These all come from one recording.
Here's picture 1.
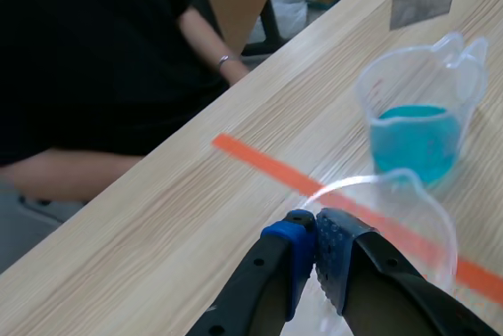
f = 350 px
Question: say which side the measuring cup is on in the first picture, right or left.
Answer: right

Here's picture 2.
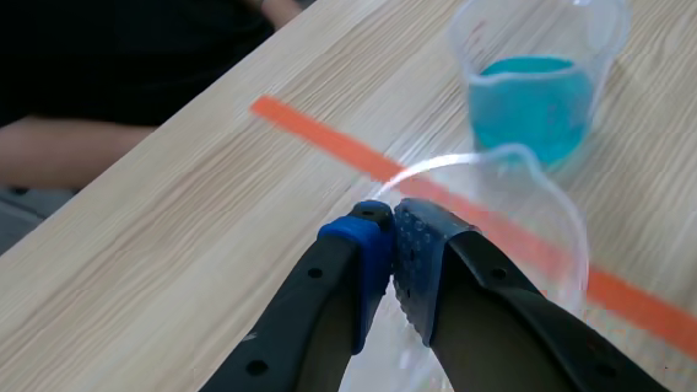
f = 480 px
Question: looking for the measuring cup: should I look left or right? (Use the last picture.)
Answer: right

